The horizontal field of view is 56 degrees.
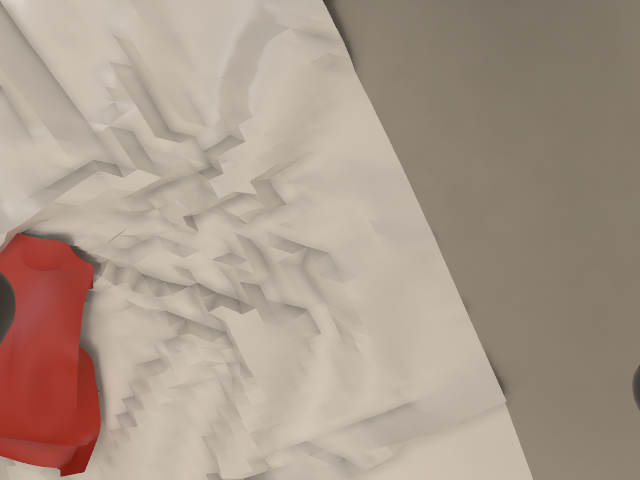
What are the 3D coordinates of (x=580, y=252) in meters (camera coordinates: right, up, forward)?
(0.168, -0.008, 0.385)

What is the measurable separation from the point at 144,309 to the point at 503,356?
0.803ft

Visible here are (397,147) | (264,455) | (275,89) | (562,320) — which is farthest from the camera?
(264,455)

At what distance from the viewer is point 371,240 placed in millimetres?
379

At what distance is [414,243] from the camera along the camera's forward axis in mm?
381

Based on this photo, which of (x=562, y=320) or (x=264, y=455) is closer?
(x=562, y=320)

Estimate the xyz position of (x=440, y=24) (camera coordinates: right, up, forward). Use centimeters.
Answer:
(6.9, 12.4, 34.3)

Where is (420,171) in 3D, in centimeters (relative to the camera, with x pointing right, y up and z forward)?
(6.2, 4.3, 37.0)

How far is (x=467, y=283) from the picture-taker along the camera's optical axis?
0.393 meters

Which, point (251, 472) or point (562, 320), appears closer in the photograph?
point (562, 320)

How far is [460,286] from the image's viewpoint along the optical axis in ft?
1.292

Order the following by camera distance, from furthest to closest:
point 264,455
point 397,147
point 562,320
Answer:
point 264,455 > point 562,320 > point 397,147

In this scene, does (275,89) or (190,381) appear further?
(190,381)

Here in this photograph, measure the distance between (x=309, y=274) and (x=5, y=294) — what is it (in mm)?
254

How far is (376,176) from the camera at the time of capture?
0.370 m

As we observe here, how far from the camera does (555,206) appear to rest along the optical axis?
1.233ft

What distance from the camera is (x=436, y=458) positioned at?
17.18 inches

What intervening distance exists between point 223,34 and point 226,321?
0.578ft

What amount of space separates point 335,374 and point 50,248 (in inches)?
7.98

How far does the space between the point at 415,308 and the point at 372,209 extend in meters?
0.076

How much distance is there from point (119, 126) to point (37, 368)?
0.161 m

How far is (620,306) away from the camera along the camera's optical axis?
0.396 meters

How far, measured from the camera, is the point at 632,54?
34.6 cm
